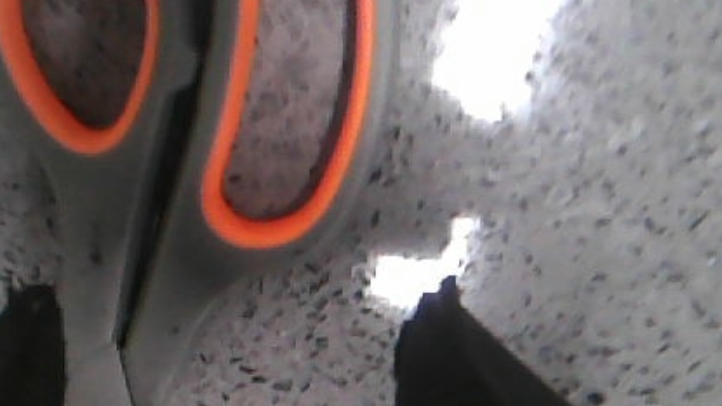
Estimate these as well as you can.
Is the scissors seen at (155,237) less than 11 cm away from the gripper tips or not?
yes
